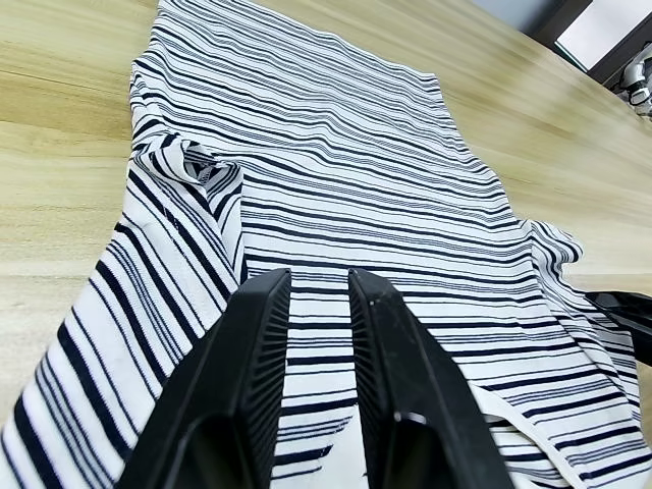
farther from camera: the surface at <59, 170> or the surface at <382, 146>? The surface at <382, 146>.
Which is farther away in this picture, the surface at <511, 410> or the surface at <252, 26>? The surface at <252, 26>.
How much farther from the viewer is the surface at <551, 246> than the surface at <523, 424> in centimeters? Approx. 10.8 centimeters.
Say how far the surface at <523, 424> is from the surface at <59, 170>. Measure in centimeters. Approx. 27.1 centimeters.
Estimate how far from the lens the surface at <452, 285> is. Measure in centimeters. Approx. 21.6 centimeters.
